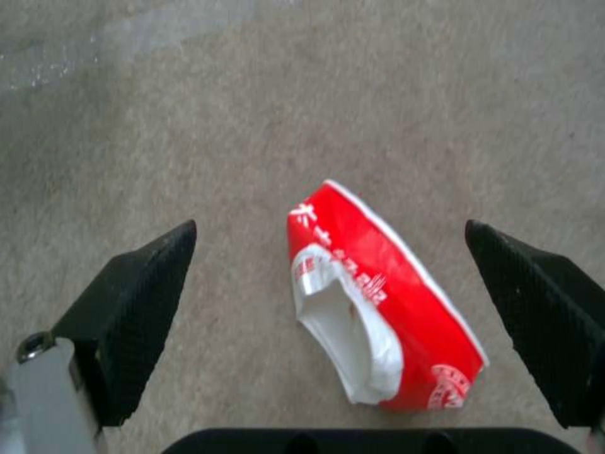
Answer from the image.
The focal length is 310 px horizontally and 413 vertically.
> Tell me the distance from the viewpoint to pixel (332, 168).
28.2 centimetres.
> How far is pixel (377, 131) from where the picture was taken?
28.5 centimetres.
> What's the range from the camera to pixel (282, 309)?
25.9 centimetres.
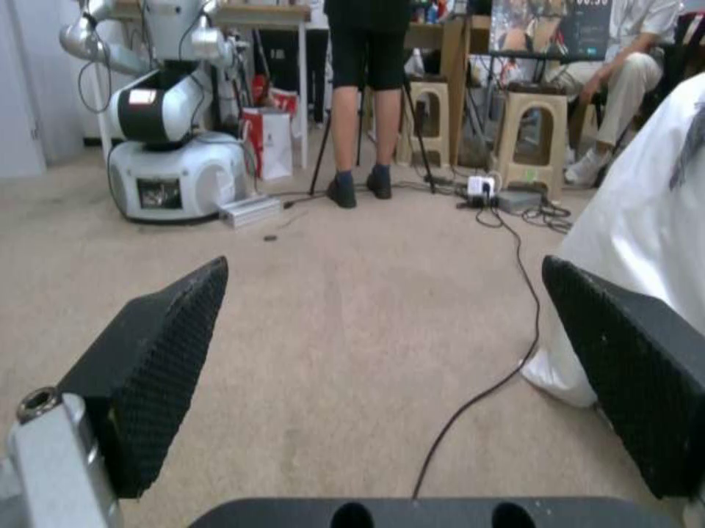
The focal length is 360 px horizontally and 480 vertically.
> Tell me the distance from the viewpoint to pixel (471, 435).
70.0 centimetres.
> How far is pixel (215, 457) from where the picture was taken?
63.4 centimetres.
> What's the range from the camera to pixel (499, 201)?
176.8 centimetres.
